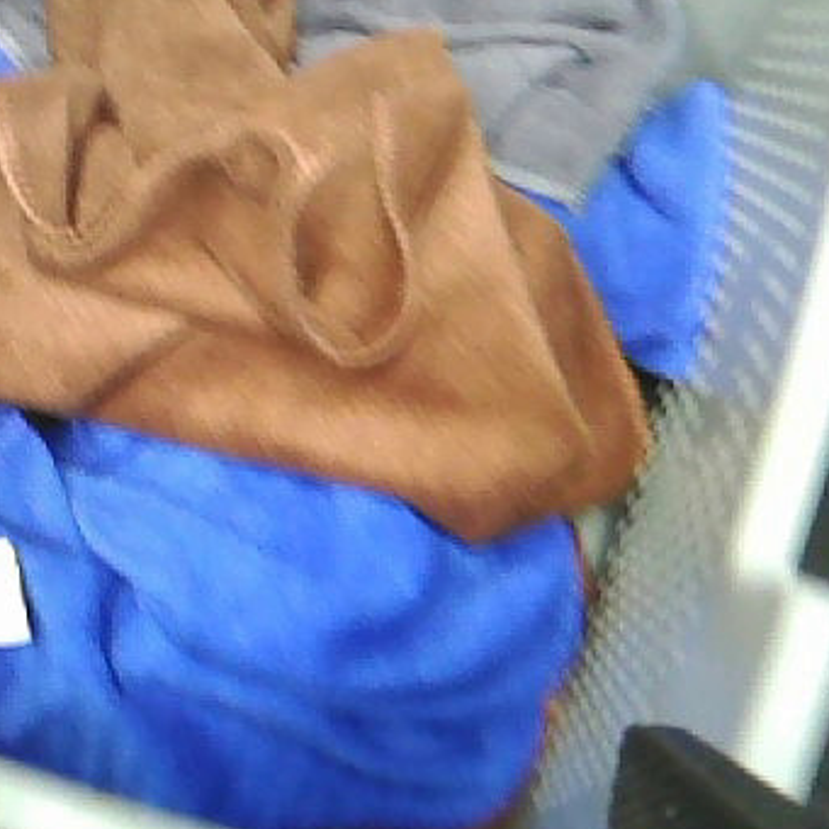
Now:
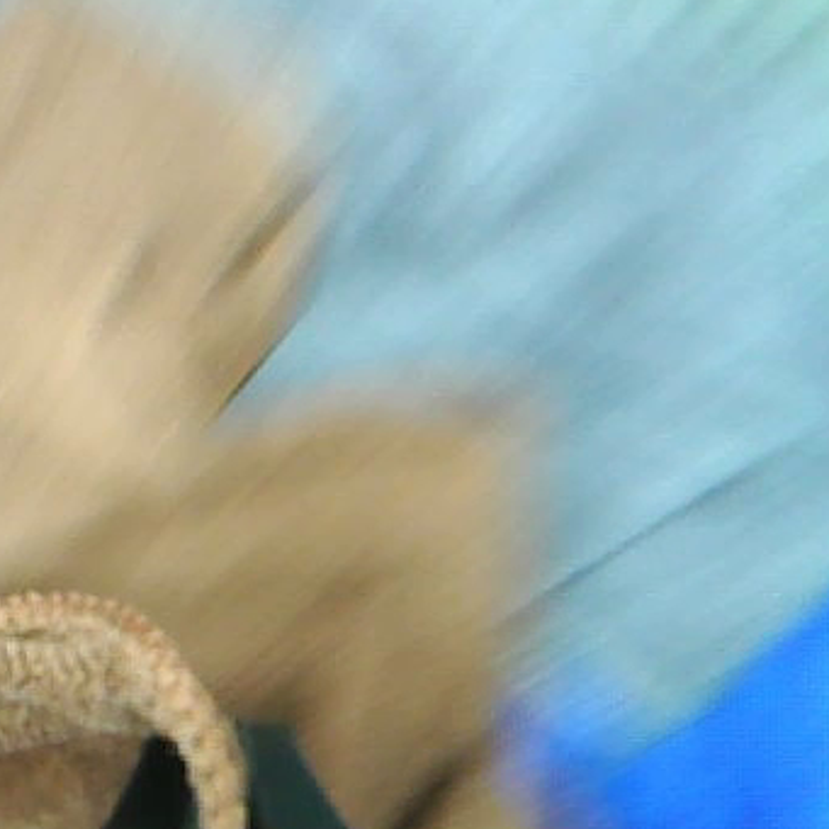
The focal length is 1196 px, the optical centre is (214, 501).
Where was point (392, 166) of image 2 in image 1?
out of view
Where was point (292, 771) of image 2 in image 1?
on the gripper
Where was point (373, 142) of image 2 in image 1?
out of view
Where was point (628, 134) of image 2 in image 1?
out of view
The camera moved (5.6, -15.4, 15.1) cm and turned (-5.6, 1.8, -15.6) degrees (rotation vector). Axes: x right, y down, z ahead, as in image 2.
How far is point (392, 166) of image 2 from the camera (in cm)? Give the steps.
In image 1: out of view, so can't triangulate
Depth by eye ≈ 24.9 cm
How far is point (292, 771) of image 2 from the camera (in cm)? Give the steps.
In image 1: it moves with the camera, so can't triangulate
Depth by eye ≈ 10.6 cm
